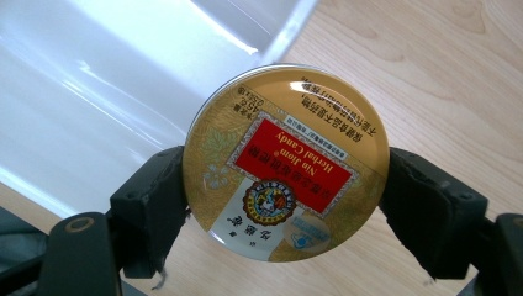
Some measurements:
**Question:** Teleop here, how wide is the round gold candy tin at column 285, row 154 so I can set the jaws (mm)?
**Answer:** 61

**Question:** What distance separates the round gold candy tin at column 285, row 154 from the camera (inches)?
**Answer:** 3.0

